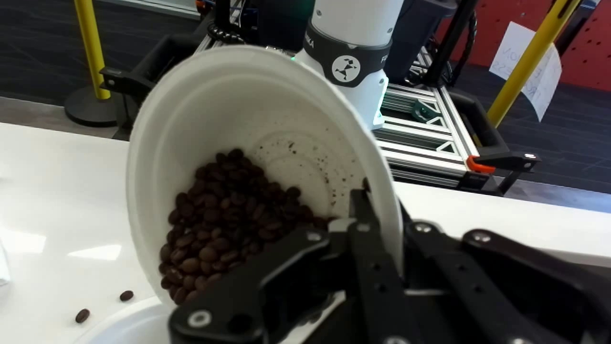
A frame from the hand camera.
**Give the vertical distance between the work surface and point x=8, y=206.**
0.0 in

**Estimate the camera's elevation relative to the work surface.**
11.7 in

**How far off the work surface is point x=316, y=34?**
5.3 in

